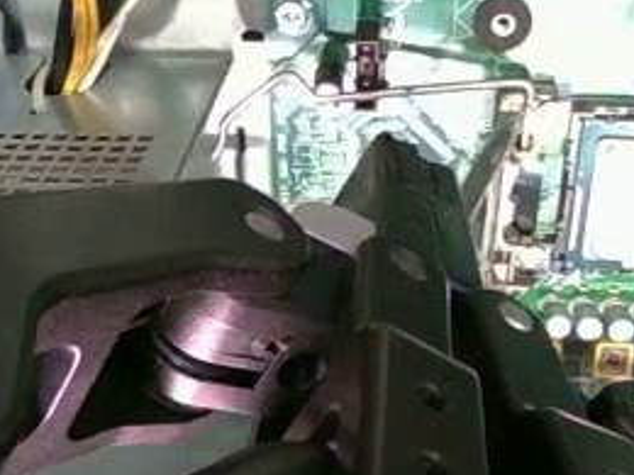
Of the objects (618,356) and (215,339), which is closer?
(215,339)

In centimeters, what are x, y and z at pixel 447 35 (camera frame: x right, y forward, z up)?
(2.7, 20.1, 4.2)

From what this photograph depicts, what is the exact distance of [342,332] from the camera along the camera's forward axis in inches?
4.27

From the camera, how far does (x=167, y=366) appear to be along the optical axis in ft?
0.365

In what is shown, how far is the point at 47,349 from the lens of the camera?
3.58 inches

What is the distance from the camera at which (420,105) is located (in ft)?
0.691

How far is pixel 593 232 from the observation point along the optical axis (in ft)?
0.708

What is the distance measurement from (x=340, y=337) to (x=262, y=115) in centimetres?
12.5

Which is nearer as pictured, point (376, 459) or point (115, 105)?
point (376, 459)

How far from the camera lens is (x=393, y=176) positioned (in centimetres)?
14.9

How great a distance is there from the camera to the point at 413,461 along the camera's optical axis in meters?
0.082

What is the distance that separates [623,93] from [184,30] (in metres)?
0.096

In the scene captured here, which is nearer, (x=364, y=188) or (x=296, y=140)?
(x=364, y=188)

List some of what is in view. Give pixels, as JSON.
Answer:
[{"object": "thin wire socket lever", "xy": [330, 96]}]

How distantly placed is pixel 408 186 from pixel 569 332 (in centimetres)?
10.0

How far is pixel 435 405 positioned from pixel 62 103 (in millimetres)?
133

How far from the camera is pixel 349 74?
0.206 metres

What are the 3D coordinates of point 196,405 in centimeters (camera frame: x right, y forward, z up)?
(-1.4, 11.1, -1.9)
